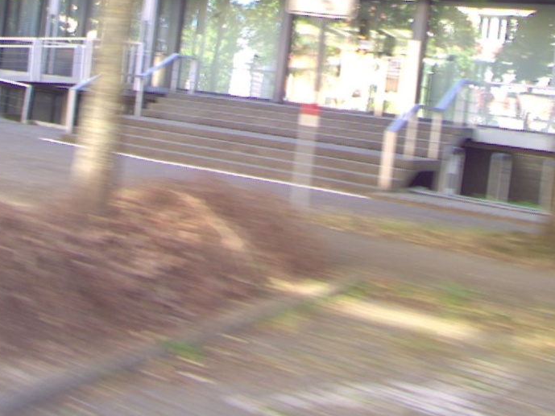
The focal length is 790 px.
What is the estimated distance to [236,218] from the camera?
21.3 ft

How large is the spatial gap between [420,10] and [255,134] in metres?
5.16

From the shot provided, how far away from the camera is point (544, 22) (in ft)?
58.4

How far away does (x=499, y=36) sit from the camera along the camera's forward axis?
1830cm

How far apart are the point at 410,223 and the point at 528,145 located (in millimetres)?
7423

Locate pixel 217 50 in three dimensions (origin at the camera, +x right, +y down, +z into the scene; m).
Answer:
(-1.70, -4.35, 22.45)

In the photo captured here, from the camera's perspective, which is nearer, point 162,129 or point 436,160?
point 436,160

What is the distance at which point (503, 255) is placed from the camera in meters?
8.22

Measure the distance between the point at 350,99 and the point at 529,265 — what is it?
682 inches

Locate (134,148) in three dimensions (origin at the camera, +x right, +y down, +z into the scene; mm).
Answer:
(-2911, -1167, 16131)

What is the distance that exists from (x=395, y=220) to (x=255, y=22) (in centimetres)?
1286

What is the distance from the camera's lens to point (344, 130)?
16774 millimetres

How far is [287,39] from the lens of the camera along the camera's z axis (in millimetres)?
20669

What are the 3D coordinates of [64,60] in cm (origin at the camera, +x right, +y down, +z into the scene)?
(-676, -451, 2489)

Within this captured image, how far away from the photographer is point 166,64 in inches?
770

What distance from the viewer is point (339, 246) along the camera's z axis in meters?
8.09

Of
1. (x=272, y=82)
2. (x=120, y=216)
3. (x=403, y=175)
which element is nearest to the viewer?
(x=120, y=216)

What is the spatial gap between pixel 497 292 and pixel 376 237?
217 cm

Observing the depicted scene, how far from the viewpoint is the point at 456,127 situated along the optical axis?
16.3 metres

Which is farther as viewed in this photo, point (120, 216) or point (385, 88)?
point (385, 88)

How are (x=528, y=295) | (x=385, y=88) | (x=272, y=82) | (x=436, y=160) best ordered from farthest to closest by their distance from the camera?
(x=272, y=82), (x=385, y=88), (x=436, y=160), (x=528, y=295)

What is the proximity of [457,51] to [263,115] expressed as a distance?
16.3ft
